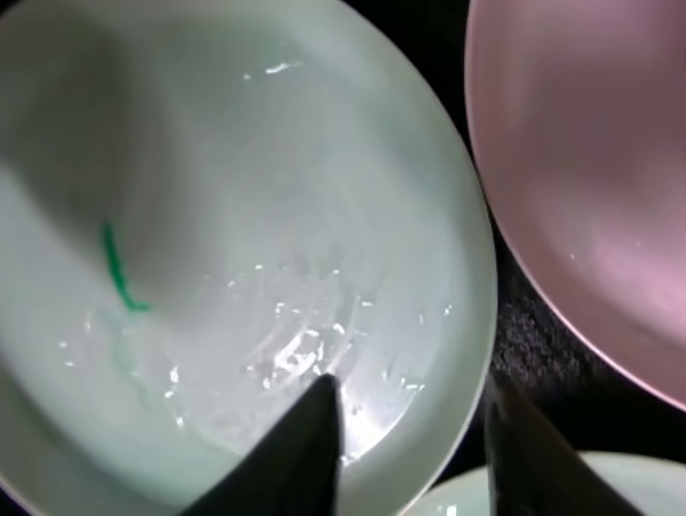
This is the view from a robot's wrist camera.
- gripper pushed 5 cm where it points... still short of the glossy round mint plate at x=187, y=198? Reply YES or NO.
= YES
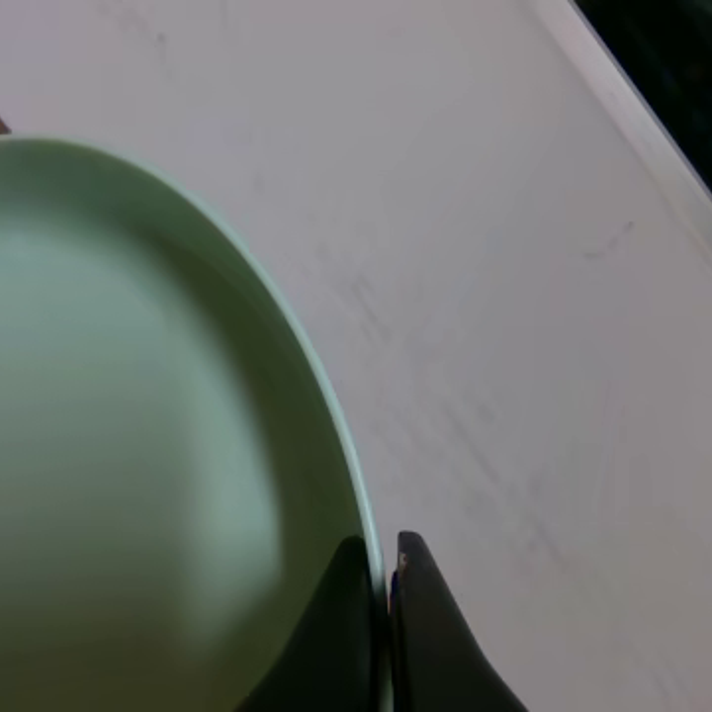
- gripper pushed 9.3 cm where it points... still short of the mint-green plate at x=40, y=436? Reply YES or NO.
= NO
